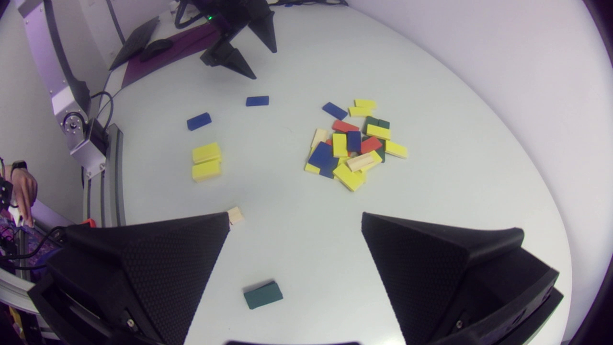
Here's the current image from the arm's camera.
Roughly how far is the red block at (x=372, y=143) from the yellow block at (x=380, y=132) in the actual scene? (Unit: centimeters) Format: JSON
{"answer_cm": 3.0}
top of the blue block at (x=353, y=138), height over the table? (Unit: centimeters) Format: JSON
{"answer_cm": 1.5}
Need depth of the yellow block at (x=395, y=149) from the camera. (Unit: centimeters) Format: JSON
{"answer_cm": 33.0}
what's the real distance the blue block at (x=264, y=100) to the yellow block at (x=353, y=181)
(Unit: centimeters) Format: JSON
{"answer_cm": 22.1}
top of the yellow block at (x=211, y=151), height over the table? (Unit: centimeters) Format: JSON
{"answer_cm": 2.3}
